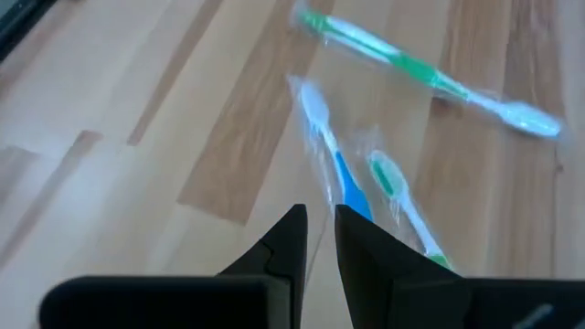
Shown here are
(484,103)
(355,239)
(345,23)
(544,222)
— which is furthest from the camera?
(345,23)

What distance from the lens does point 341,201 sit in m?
0.174

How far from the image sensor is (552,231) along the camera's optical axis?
6.32 inches

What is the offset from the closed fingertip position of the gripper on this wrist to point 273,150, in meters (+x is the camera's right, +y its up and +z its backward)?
(-0.023, 0.028, -0.080)

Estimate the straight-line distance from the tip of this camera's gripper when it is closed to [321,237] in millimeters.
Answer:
61

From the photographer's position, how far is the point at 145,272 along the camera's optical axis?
16.4 cm

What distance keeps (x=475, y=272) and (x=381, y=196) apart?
6.2 cm

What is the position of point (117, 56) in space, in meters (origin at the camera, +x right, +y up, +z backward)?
(-0.135, 0.084, -0.227)

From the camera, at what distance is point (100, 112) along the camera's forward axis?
0.207m

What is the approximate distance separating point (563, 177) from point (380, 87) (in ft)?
0.392

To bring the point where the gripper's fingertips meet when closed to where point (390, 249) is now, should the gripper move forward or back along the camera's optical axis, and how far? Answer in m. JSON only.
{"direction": "back", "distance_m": 0.039}

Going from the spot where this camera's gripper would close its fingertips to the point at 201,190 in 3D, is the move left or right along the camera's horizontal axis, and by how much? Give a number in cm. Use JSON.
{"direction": "left", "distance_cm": 6.6}

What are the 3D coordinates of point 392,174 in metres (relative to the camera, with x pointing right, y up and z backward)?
(0.060, -0.005, -0.178)

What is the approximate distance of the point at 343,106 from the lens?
0.199 m

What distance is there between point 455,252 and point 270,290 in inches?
6.20

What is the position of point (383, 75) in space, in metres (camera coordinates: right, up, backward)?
(0.064, 0.063, -0.207)

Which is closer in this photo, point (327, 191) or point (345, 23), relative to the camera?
point (327, 191)

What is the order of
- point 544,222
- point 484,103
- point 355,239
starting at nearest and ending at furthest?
point 355,239, point 544,222, point 484,103

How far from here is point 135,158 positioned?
19.2cm

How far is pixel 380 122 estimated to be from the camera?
19.2 cm

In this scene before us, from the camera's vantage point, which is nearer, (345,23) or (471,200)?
(471,200)

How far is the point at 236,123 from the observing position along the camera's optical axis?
198 mm

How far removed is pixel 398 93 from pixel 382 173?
60 millimetres

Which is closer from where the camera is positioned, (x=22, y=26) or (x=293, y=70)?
(x=293, y=70)

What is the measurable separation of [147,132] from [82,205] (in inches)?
2.32

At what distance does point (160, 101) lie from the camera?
0.208 metres

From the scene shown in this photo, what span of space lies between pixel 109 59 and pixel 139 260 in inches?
6.19
